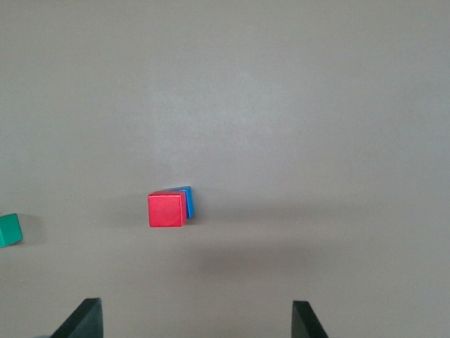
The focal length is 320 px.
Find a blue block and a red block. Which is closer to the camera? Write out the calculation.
Blue block: at (190, 209), depth ≈ 53.9 cm
Red block: at (166, 204), depth ≈ 47.1 cm
Depths: 47.1 < 53.9
Closer: red block
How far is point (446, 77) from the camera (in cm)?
53.3
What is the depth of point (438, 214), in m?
0.56
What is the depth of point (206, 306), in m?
0.59
